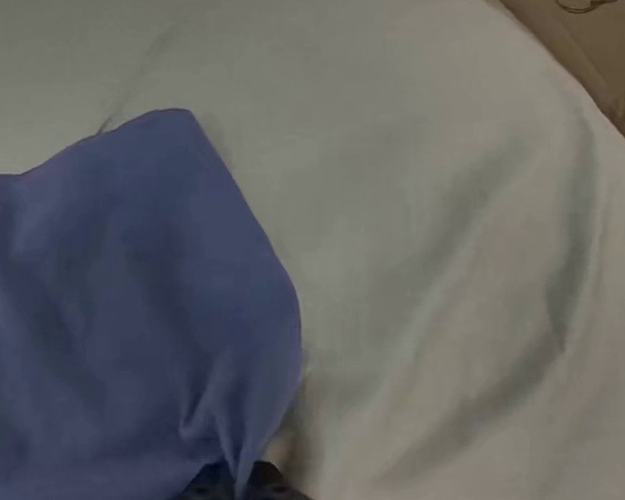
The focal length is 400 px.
Depth reading at the surface at column 72, row 41 in mm?
Answer:
224 mm
The surface at column 88, row 436 and the surface at column 207, row 237: which one is nearer to the camera?
Answer:
The surface at column 88, row 436
Give the depth of the surface at column 437, row 221 relative to the camera. In mm, please.
Answer:
169 mm
which of the surface at column 256, row 191 and the surface at column 521, row 457 does the camera see from farther away
Answer:
The surface at column 256, row 191
Depth to the surface at column 52, row 98, please. In mm, please.
Answer:
185 mm
